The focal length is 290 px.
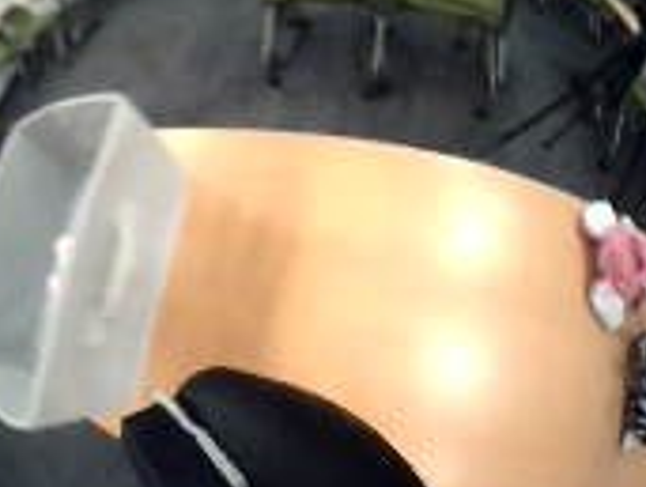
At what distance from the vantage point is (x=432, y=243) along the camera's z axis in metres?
0.396

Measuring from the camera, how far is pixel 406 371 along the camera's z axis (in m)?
0.357

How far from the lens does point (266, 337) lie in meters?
0.359

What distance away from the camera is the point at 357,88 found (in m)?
1.217

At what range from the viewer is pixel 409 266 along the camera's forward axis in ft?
1.271

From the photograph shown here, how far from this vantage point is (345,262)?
38.6 cm

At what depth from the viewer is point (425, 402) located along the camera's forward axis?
34.8 centimetres

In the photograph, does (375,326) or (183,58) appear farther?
(183,58)

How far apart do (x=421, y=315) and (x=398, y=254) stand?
3.09 inches

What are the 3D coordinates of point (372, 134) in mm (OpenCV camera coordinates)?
(209, -415, 1156)

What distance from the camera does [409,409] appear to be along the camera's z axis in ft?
1.134

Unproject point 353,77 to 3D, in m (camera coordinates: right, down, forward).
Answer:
(0.180, -0.710, 1.234)

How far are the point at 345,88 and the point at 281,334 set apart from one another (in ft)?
3.805

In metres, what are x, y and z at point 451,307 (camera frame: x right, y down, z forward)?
(0.164, 0.077, 0.376)

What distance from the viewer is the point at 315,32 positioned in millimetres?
1320

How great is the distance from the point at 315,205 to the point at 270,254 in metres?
0.089

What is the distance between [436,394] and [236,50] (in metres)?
1.594

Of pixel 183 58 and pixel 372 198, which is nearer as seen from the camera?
pixel 372 198

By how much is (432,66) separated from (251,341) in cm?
142.5

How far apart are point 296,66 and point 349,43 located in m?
0.296

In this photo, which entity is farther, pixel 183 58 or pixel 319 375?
pixel 183 58
